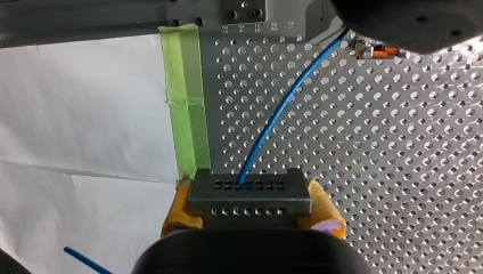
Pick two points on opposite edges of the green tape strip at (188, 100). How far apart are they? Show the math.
True size ≈ 4.9 cm
Edge pixels: (168, 103), (203, 99)
Size in pixels = √((203 - 168)² + (103 - 99)²) = 35 px
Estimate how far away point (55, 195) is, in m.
0.562
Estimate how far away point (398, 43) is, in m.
0.136
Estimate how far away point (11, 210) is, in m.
0.591
